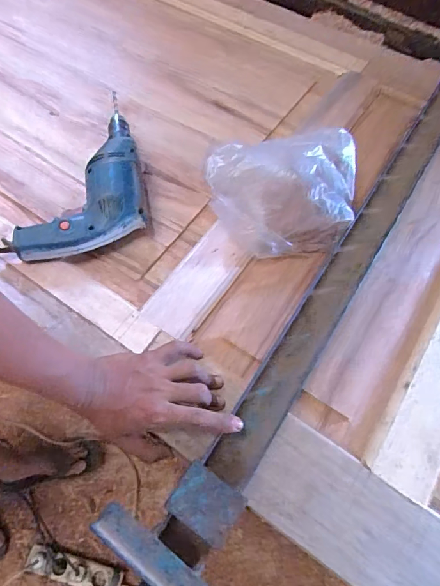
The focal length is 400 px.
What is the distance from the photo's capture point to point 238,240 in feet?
1.792

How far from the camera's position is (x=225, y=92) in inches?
28.99

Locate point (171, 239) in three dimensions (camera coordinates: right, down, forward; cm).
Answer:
(-7.1, -7.6, 55.7)

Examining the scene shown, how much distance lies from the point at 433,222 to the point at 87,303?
0.515 metres

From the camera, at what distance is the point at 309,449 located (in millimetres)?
442

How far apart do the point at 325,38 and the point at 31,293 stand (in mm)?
774

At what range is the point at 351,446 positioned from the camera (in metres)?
0.455

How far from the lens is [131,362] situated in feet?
1.390

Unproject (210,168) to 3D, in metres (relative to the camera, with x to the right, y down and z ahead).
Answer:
(-0.015, -0.157, 0.506)

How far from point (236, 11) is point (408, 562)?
98.2 cm

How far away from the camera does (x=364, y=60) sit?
811 mm

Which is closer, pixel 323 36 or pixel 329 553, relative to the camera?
pixel 329 553

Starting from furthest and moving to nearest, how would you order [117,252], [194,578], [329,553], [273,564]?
[273,564] > [117,252] > [329,553] > [194,578]

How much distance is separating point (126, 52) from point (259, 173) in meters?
0.481

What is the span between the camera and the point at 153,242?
55.2 cm

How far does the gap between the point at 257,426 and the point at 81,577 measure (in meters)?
0.907

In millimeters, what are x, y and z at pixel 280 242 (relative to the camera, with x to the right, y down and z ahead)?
(76, -67, 539)

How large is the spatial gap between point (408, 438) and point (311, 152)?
1.186 feet

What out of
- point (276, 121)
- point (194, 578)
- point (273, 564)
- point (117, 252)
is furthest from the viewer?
point (273, 564)

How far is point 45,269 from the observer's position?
0.505 metres

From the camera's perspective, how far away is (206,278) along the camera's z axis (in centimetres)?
52.9

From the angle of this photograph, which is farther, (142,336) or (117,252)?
(117,252)
